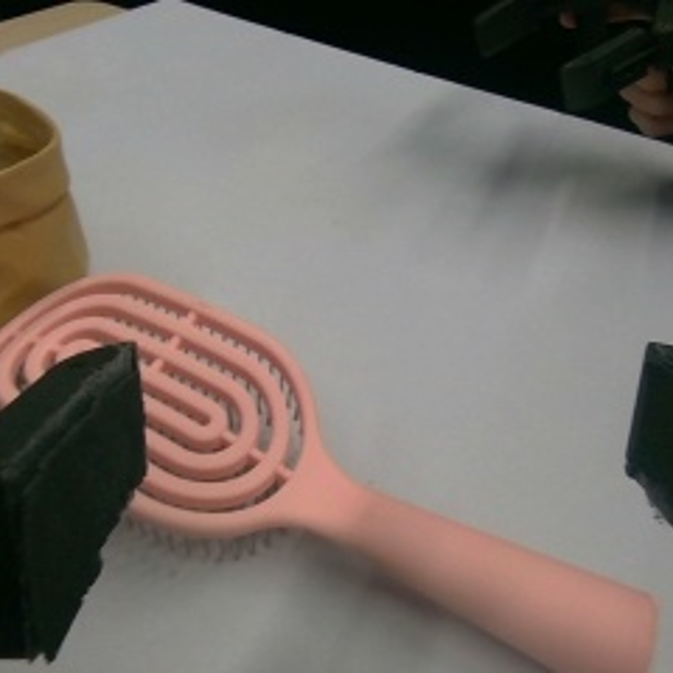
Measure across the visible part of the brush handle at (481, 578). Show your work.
Actual size ≈ 2.3 cm
Edge pixels: (467, 618), (497, 539)
Size in pixels = √((497 − 467)² + (618 − 539)²) = 85 px
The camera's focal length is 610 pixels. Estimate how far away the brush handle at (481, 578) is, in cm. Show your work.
Distance from the camera = focal length × actual size / size in pixels = 610 × 2.3 / 85 = 16.5 cm
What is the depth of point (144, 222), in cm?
31.3
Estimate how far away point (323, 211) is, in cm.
34.3
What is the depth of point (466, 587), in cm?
16.6
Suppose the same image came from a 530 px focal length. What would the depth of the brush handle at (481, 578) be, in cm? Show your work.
Distance from the camera = focal length × actual size / size in pixels = 530 × 2.3 / 85 = 14.3 cm
